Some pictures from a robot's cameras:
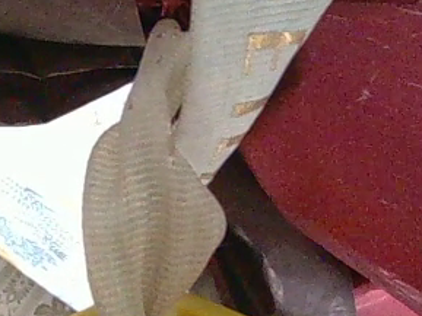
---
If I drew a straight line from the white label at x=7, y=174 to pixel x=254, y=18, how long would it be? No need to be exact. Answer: 35 cm
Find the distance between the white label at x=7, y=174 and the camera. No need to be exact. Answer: 38 cm
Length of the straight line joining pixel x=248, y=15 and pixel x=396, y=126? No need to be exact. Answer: 3 cm
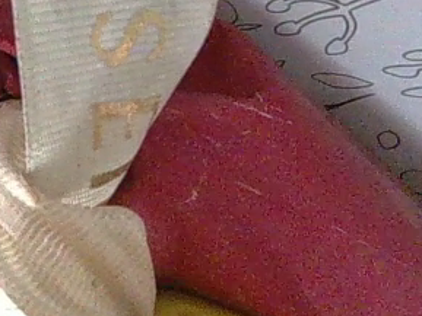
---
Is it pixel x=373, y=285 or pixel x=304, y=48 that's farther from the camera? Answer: Pixel x=304, y=48
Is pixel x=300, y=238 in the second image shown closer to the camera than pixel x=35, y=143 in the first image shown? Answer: Yes
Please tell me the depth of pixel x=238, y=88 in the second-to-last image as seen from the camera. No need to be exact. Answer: 7 cm
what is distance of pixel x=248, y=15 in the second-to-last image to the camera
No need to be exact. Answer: 7 cm
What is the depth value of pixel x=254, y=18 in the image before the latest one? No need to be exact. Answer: 7 cm
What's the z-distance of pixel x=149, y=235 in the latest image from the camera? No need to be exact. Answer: 8 cm
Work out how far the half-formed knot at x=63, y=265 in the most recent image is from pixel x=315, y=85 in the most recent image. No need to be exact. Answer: 6 cm
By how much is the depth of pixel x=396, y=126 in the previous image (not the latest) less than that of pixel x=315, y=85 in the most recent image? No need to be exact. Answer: 3 cm
